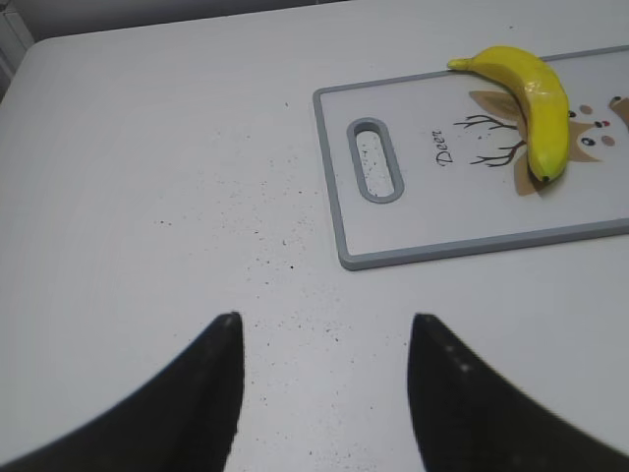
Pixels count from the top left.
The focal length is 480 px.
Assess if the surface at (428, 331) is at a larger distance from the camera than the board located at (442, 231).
no

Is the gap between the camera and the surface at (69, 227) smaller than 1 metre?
yes

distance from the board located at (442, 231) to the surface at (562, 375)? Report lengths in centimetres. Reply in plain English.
The real-world distance between the board located at (442, 231) and the surface at (562, 375) is approximately 13.0 centimetres.

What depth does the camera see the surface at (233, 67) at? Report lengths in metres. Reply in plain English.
The surface at (233, 67) sits 0.554 metres from the camera.

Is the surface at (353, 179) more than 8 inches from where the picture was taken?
yes

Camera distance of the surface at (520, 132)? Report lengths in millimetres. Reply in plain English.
The surface at (520, 132) is at a depth of 440 millimetres.

